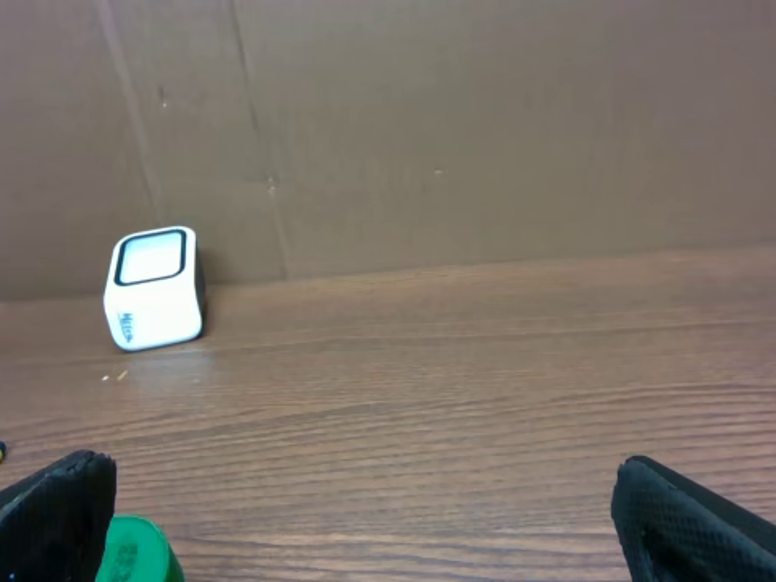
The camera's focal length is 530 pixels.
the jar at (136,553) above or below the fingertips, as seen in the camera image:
below
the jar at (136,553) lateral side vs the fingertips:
left
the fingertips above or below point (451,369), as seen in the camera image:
below
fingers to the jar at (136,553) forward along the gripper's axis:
3 in
